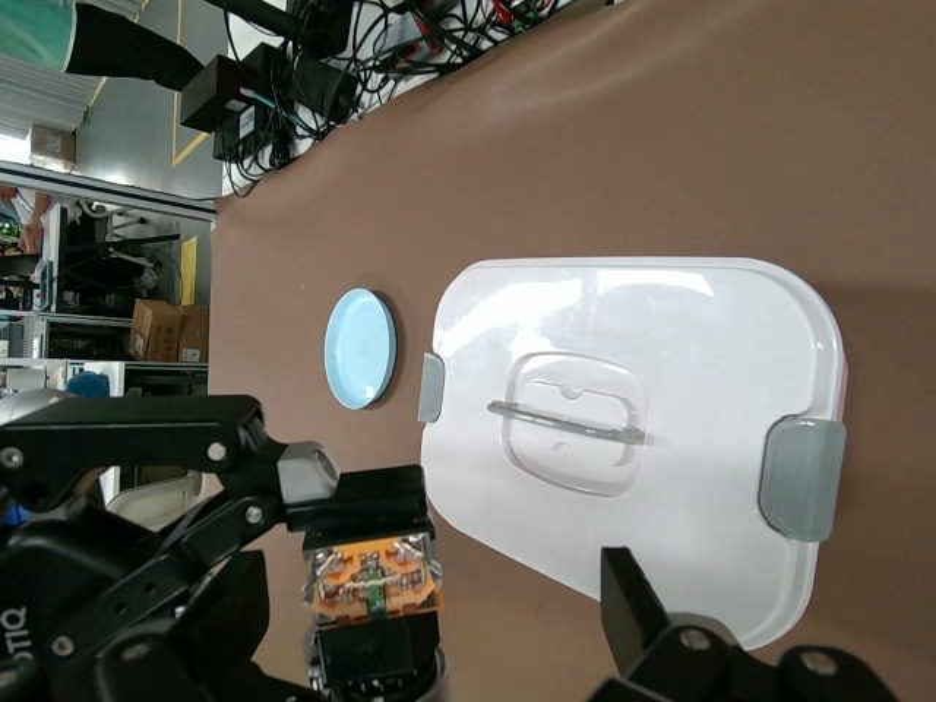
The grey latch at (805, 454) lies ahead of the gripper tips, along the gripper axis, by 133 mm.
Measured left/right from the fingertips, the grey latch at (805, 454) sits 190 mm to the right.
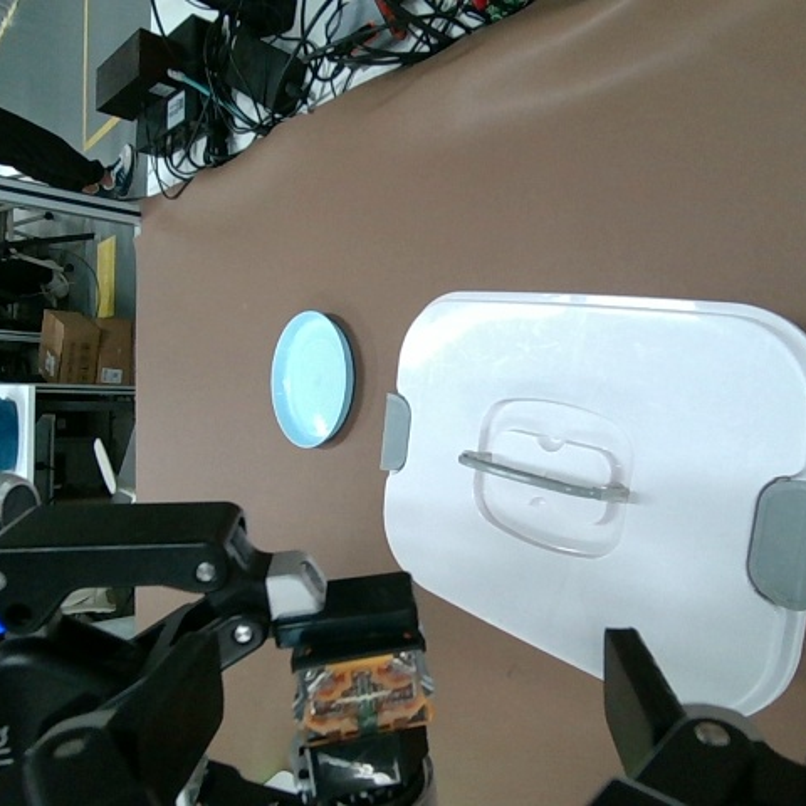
The grey latch at (796, 516) lies ahead of the gripper tips, along the gripper axis, by 159 mm.
Measured left/right from the fingertips, the grey latch at (796, 516) sits 184 mm to the right.
